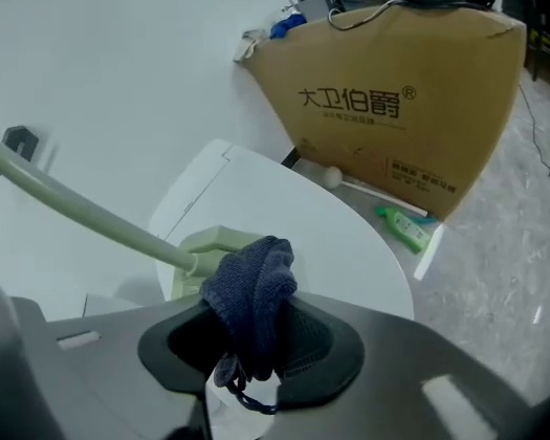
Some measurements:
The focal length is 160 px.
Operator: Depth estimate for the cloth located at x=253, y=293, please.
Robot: 9.0 cm
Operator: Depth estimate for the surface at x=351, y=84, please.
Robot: 33.3 cm
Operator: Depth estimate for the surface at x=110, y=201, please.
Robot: 42.4 cm
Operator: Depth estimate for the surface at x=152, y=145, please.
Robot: 44.3 cm
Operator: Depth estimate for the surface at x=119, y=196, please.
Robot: 44.3 cm
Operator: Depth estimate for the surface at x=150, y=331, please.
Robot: 4.5 cm
